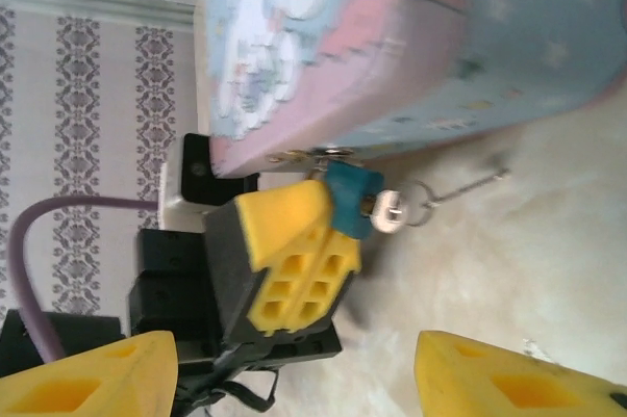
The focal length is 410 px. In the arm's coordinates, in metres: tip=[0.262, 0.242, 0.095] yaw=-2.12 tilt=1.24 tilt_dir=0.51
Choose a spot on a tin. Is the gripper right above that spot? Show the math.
Tin: pixel (502, 36)
Spot straight below the gripper: (550, 314)
Offset right in the picture: about 0.026 m (measured parallel to the ground, though from here the point appears left of the landing spot)
Offset up in the picture: about 0.069 m
Picture right, in the arm's axes = (cos(yaw), sin(yaw)) = (cos(-2.12), sin(-2.12)) = (-0.522, -0.853)
Picture up, in the arm's axes = (-sin(yaw), cos(yaw)) = (0.853, -0.522)
Move = offset right * picture right + offset up * picture up = 0.026 * (-0.522, -0.853) + 0.069 * (0.853, -0.522) = (0.045, -0.058) m
Goal = tip + move = (0.262, 0.242) + (0.045, -0.058) = (0.307, 0.184) m
Length of the move = sqrt(0.045^2 + (-0.058)^2) = 0.073 m
Lined up (within 0.02 m)? 0.073 >= 0.02, so no
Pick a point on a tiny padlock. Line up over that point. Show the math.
Tiny padlock: pixel (355, 193)
Spot straight below the gripper: (550, 314)
Offset right in the picture: about -0.035 m
Offset up in the picture: about 0.038 m
Picture right, in the arm's axes = (cos(yaw), sin(yaw)) = (cos(-2.12), sin(-2.12)) = (-0.522, -0.853)
Picture up, in the arm's axes = (-sin(yaw), cos(yaw)) = (0.853, -0.522)
Move = offset right * picture right + offset up * picture up = -0.035 * (-0.522, -0.853) + 0.038 * (0.853, -0.522) = (0.051, 0.010) m
Goal = tip + move = (0.262, 0.242) + (0.051, 0.010) = (0.313, 0.252) m
Length of the move = sqrt(0.051^2 + 0.010^2) = 0.052 m
Lined up to begin with (within 0.02 m)? 0.052 >= 0.02, so no
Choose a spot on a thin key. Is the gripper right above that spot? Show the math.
Thin key: pixel (476, 185)
Spot straight below the gripper: (550, 314)
Offset right in the picture: about -0.027 m
Offset up in the picture: about 0.041 m
Picture right, in the arm's axes = (cos(yaw), sin(yaw)) = (cos(-2.12), sin(-2.12)) = (-0.522, -0.853)
Picture up, in the arm's axes = (-sin(yaw), cos(yaw)) = (0.853, -0.522)
Move = offset right * picture right + offset up * picture up = -0.027 * (-0.522, -0.853) + 0.041 * (0.853, -0.522) = (0.049, 0.002) m
Goal = tip + move = (0.262, 0.242) + (0.049, 0.002) = (0.311, 0.244) m
Length of the move = sqrt(0.049^2 + 0.002^2) = 0.049 m
Lined up (within 0.02 m)? 0.049 >= 0.02, so no
